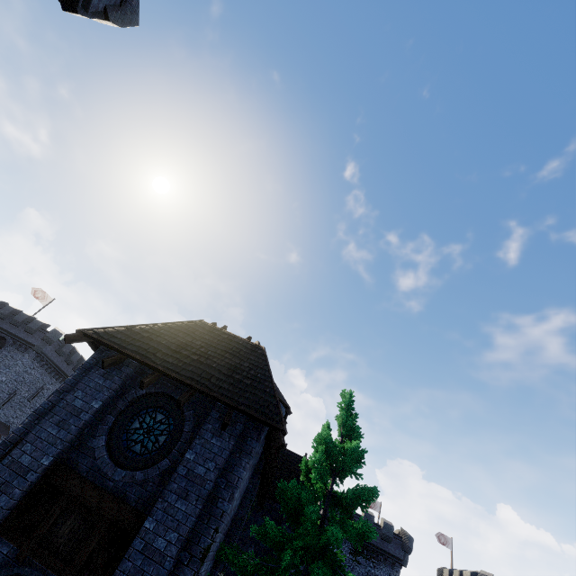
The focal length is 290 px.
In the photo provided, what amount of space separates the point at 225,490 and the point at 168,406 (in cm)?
288

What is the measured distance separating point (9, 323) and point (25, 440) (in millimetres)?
42773

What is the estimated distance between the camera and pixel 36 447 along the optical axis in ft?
23.5

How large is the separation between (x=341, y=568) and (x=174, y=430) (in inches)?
247

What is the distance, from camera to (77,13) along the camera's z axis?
12117 mm

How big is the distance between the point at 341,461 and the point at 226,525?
4.44 metres

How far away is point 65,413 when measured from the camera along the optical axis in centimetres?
775

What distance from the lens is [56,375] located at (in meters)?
40.4

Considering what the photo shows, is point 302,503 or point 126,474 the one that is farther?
point 302,503

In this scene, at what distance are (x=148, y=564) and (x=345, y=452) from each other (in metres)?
6.63

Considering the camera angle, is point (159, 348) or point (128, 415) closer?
point (128, 415)

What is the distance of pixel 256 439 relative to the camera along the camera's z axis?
8.04 meters

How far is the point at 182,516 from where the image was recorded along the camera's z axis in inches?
260

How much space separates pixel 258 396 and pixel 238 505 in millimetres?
3657

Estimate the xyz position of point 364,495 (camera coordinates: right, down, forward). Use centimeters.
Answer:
(250, 683, 948)

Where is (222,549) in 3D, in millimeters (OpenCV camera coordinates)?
(-1823, 7305, 8047)

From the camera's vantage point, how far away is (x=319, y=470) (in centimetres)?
973

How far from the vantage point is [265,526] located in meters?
8.71

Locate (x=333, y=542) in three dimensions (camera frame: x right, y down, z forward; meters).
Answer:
(1.23, 6.87, 7.78)

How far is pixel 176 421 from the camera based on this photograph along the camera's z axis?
833 centimetres

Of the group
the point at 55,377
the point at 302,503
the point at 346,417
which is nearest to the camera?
the point at 302,503

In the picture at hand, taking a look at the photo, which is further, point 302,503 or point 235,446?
point 302,503

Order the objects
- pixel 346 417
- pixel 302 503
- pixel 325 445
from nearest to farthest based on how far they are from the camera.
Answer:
1. pixel 302 503
2. pixel 325 445
3. pixel 346 417
